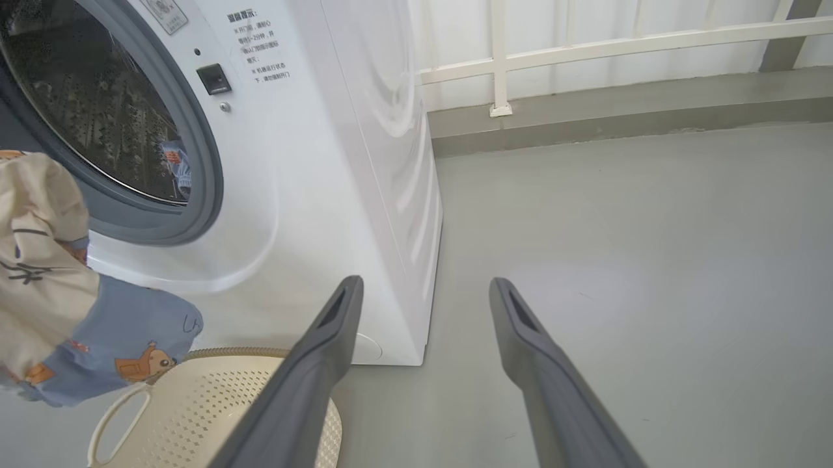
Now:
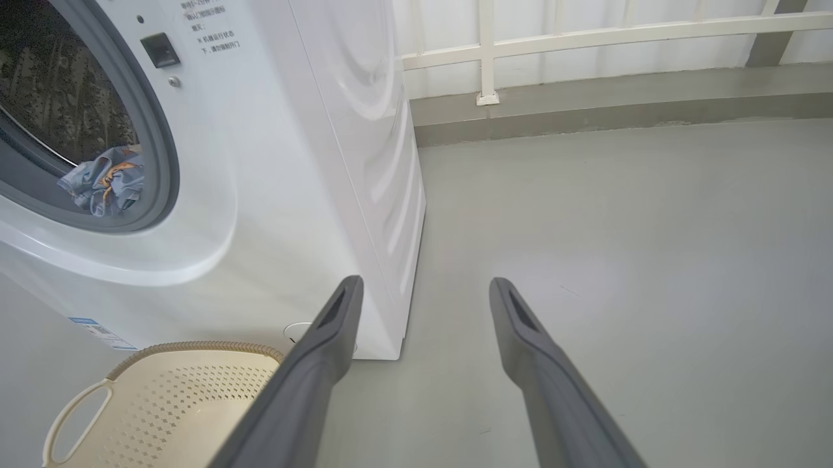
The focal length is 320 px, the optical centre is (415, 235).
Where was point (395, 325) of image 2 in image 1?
[418, 331]
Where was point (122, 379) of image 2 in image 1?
[160, 384]
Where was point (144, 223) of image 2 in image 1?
[187, 236]
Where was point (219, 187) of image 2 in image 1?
[260, 201]
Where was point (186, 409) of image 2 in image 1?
[217, 414]
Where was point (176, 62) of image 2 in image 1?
[227, 90]
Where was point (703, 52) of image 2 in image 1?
[715, 59]
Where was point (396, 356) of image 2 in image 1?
[419, 362]
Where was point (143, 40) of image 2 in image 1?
[199, 70]
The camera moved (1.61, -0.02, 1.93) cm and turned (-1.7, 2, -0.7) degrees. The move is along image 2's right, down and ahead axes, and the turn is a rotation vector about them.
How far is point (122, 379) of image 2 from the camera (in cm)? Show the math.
Match in image 1: (160, 384)
Lens distortion: too large to triangulate
Depth by eye ≈ 41.2 cm
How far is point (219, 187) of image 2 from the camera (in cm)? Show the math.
Match in image 1: (260, 201)
Lens distortion: small
Corrected for the turn = (260, 201) rotated by (1.7, -2, 0.7) degrees = (246, 189)
Shift in x = 246 - 219 = 27 px
Pixels from centre = 246 - 415 = -169 px
Depth = (focal length × move right - pixels from centre × move ahead) / shift = (320 × 1.61 - (-169) × 1.93) / 27 = (515.2 - (-326.17)) / 27 = 841.37 / 27 = 31.2 cm
